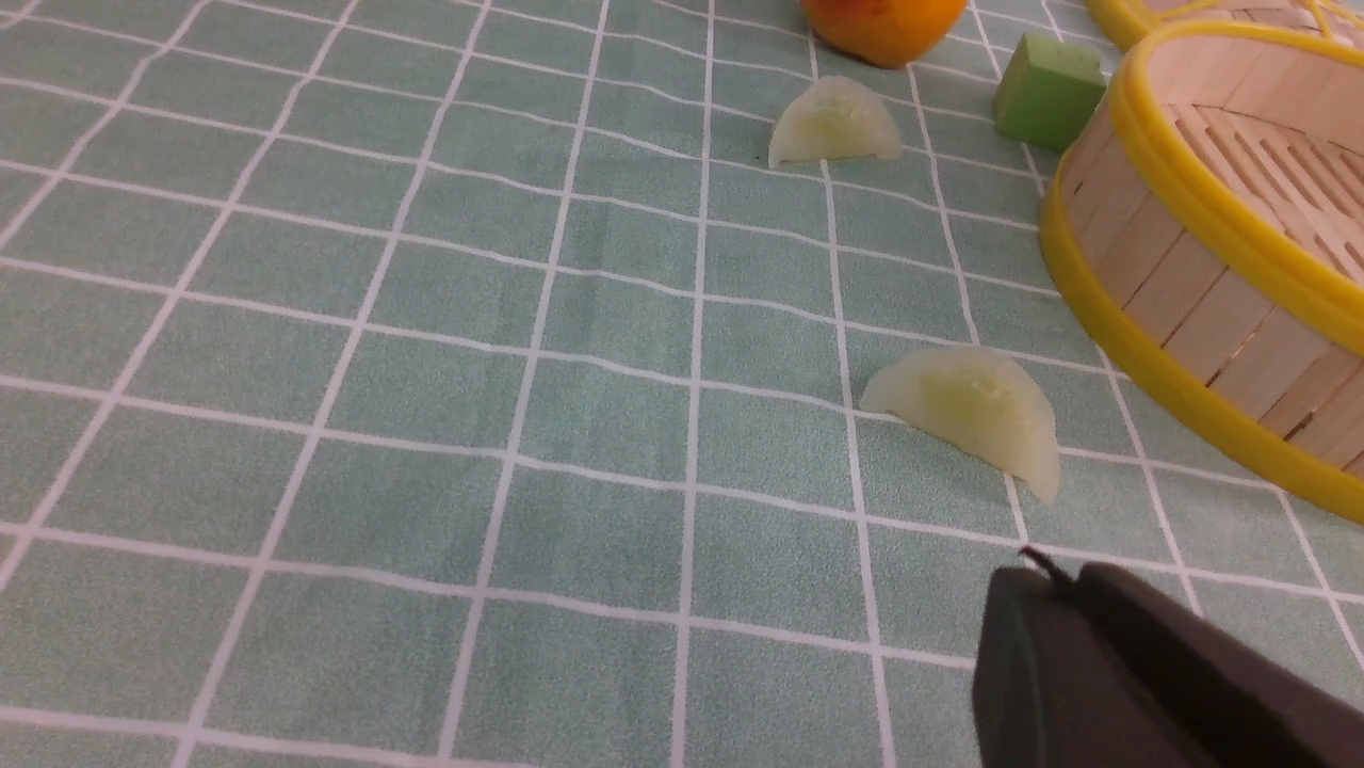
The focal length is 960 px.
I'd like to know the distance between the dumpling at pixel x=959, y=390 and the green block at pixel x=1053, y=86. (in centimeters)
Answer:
~18.9 cm.
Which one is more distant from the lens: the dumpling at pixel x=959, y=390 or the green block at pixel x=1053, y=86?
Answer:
The green block.
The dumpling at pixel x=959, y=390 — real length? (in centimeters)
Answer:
~5.5 cm.
